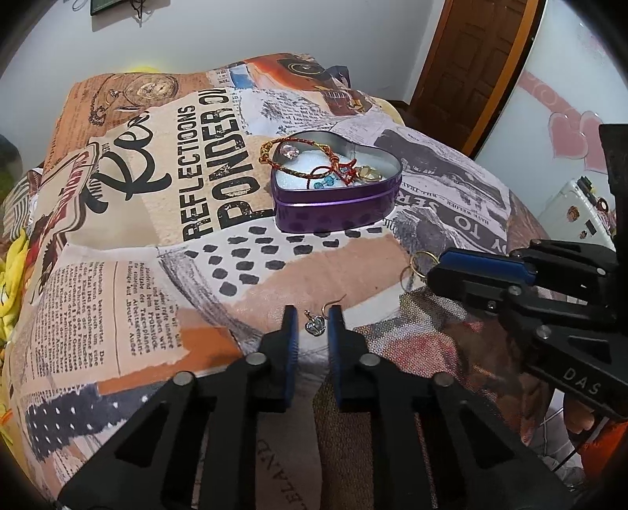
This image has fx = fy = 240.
Question: Assess if pixel <216, 228> is at a larger distance from the camera than pixel <473, 199>. (Y/N)
Answer: N

Question: Pixel <187, 90> or pixel <416, 294>, which one's closer?
Answer: Going with pixel <416, 294>.

Question: How far away does pixel <275, 428> sit from the point where this was shot? Give it in centimeters.
Answer: Maybe 7.8 cm.

